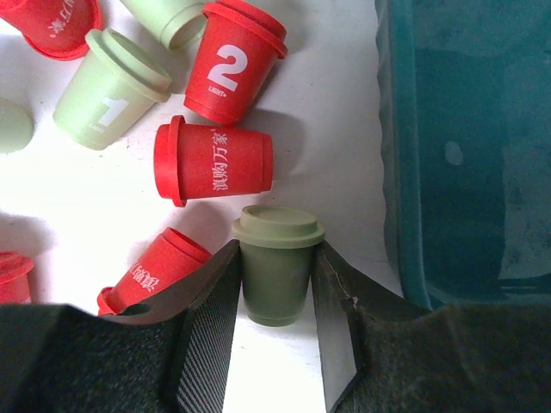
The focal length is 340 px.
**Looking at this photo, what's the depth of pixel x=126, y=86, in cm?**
12.8 centimeters

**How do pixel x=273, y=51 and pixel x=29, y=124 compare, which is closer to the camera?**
pixel x=273, y=51

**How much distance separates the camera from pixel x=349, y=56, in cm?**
14.9 centimeters

